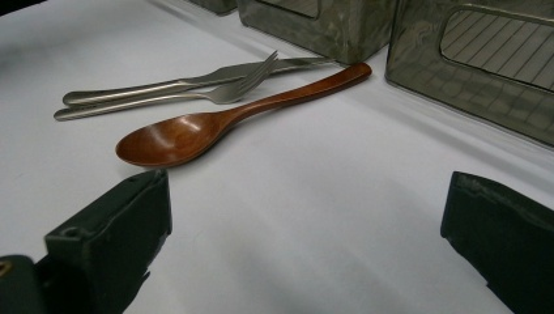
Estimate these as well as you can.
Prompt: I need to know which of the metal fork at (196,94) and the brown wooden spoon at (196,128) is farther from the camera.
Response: The metal fork

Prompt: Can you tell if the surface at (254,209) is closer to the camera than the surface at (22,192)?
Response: Yes

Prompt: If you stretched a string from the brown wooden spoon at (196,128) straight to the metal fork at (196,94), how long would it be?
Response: 1.9 in

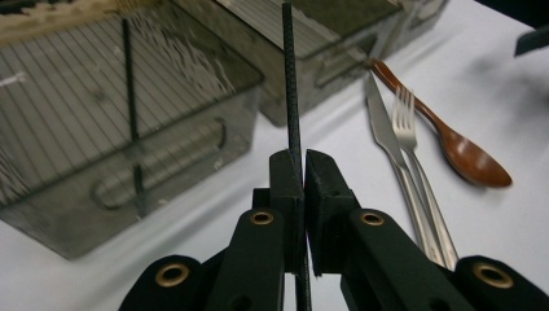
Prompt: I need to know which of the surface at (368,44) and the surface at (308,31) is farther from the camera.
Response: The surface at (308,31)

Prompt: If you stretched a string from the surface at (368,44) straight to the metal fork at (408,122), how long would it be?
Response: 3.5 in

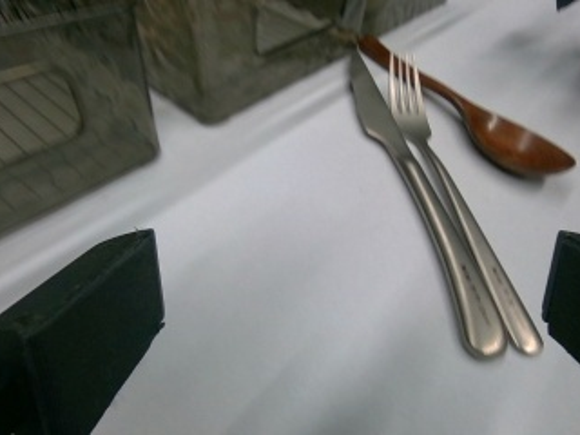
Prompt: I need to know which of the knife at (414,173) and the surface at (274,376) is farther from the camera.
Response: The knife at (414,173)

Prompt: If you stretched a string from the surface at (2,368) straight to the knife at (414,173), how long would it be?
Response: 7.5 in

